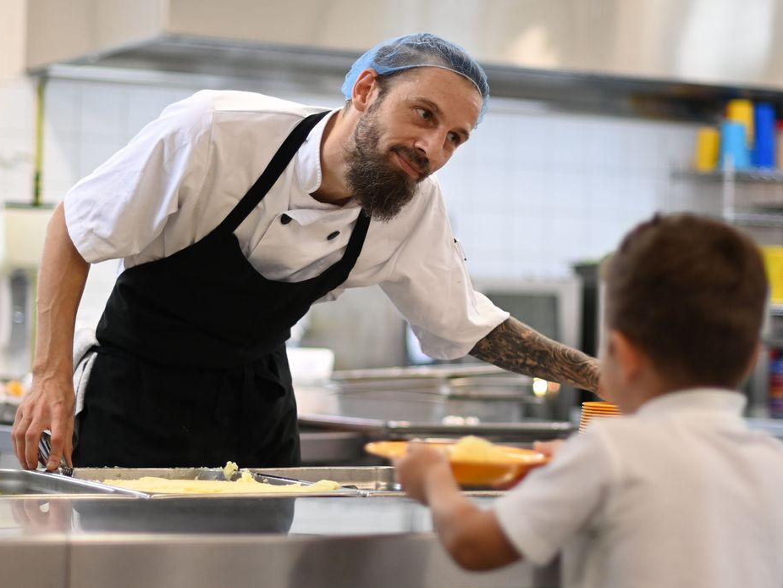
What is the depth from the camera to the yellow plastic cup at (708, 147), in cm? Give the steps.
Edges: (708, 127), (705, 172)
Real size across the line of sight ≈ 18.2 cm
Size in pixels = √((708 − 705)² + (172 − 127)²) = 45 px
Focal length ≈ 1320 px
Depth = focal length × real size / size in pixels = 1320 × 18.2 / 45 = 533.9 cm
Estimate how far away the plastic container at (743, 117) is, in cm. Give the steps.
Edges: (746, 99), (748, 143)
Real size across the line of sight ≈ 17.1 cm
Size in pixels = √((748 − 746)² + (143 − 99)²) = 44 px
Depth = focal length × real size / size in pixels = 1320 × 17.1 / 44 = 513.0 cm
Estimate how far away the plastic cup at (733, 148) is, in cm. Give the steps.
Edges: (735, 120), (735, 170)
Real size across the line of sight ≈ 18.9 cm
Size in pixels = 170 − 120 = 50 px
Depth = focal length × real size / size in pixels = 1320 × 18.9 / 50 = 499.0 cm
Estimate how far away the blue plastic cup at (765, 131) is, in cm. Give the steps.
Edges: (765, 103), (763, 168)
Real size across the line of sight ≈ 25.6 cm
Size in pixels = √((765 − 763)² + (168 − 103)²) = 65 px
Depth = focal length × real size / size in pixels = 1320 × 25.6 / 65 = 519.9 cm
